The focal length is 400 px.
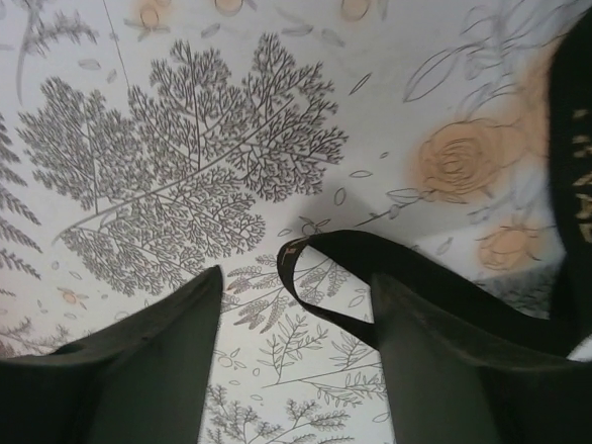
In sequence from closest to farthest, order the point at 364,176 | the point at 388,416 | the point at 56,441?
the point at 56,441 → the point at 364,176 → the point at 388,416

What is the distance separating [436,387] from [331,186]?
3.55 inches

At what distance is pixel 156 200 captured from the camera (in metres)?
0.176

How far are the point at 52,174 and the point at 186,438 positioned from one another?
0.140 meters

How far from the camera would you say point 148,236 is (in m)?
0.186

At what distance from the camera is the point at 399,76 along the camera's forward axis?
0.424 feet

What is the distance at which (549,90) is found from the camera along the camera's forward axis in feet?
0.396

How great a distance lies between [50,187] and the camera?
18.7cm

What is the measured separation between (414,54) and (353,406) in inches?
6.73

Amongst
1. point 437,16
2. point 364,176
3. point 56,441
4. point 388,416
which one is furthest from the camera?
point 388,416

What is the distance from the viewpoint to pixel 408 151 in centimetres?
14.0

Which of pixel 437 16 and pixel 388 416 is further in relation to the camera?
pixel 388 416

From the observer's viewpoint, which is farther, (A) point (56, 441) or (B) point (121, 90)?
(B) point (121, 90)

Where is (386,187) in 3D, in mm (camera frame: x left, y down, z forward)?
(-34, -13, 148)

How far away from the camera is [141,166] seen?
169 millimetres

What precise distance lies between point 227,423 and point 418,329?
0.194 m

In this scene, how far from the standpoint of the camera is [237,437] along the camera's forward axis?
245 mm

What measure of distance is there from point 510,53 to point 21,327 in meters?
0.290

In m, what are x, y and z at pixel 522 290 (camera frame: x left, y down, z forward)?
(-0.089, 0.027, 0.153)

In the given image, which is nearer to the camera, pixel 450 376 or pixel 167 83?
pixel 450 376

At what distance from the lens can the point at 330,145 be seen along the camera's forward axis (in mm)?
145

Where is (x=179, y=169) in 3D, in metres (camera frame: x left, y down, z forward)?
(0.048, -0.022, 0.165)

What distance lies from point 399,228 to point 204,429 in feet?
0.617
